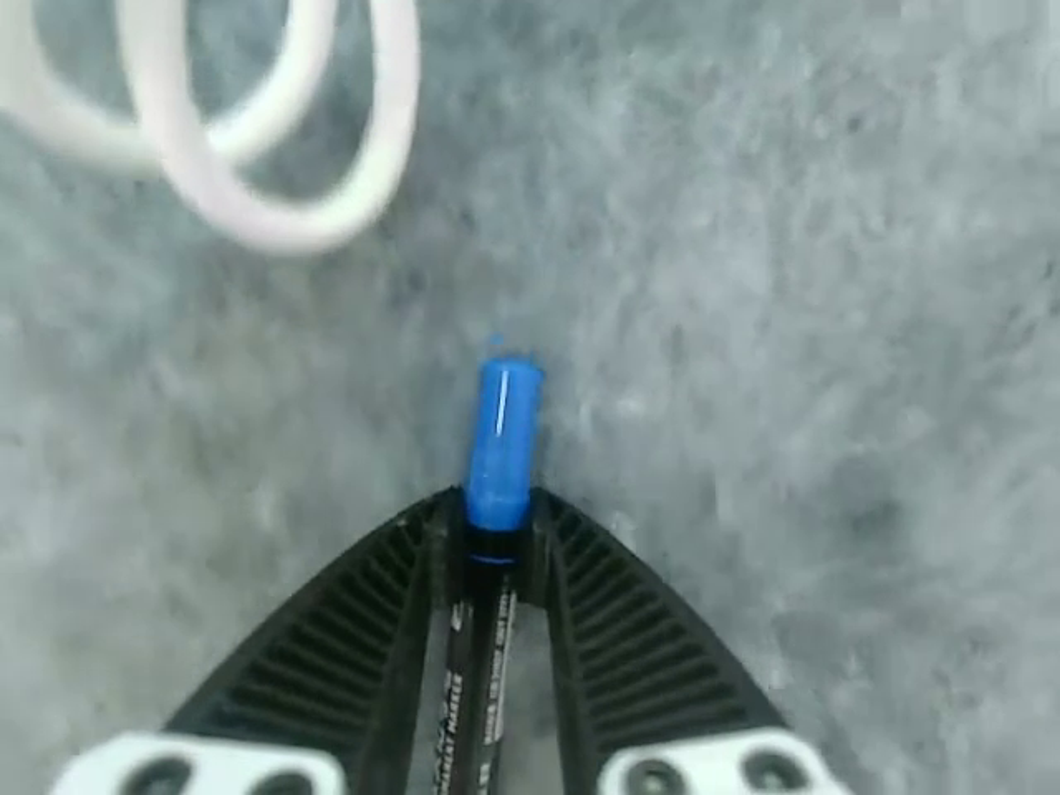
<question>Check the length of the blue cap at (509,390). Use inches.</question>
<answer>1.1</answer>
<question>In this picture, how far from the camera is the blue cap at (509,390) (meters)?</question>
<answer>0.119</answer>
